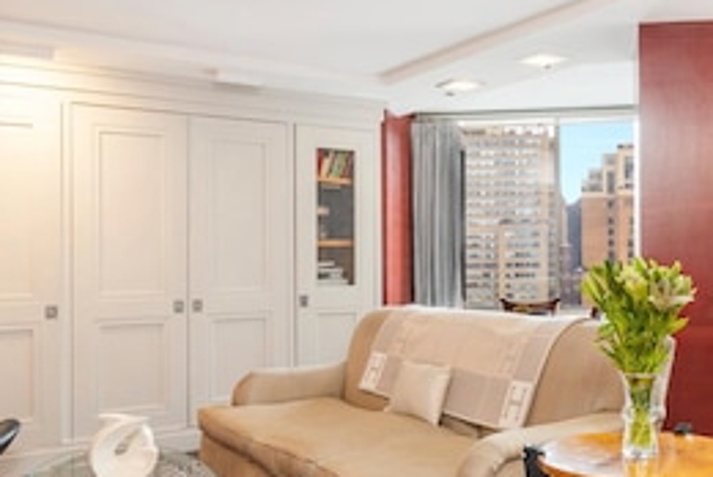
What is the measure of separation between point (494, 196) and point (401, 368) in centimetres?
318

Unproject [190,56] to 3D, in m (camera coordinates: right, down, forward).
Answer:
(-0.90, -1.02, 5.09)

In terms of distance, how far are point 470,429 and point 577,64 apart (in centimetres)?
250

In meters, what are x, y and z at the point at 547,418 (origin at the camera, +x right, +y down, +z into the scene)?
(0.73, 0.69, 3.19)

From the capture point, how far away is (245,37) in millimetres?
4902

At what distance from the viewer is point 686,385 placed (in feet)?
12.8

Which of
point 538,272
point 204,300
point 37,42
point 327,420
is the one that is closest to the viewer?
point 327,420

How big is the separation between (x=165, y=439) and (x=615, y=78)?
3.70 metres

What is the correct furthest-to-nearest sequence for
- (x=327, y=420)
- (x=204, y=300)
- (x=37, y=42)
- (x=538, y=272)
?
(x=538, y=272)
(x=204, y=300)
(x=37, y=42)
(x=327, y=420)

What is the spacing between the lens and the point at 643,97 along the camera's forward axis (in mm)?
4109

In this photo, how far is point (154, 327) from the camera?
5474 mm

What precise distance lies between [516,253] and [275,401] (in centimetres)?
309

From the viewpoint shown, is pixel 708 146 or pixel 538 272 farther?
pixel 538 272

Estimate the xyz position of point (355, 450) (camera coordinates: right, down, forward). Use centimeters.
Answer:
(1, 80, 322)

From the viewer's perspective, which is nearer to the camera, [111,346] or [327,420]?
[327,420]

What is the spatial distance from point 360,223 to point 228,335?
1.24 m

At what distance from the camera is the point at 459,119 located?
6.88 metres

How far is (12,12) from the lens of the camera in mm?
4507

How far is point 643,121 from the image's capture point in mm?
4100

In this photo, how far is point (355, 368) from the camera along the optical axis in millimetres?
4332

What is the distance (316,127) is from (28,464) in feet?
9.01

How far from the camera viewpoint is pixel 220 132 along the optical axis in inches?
225
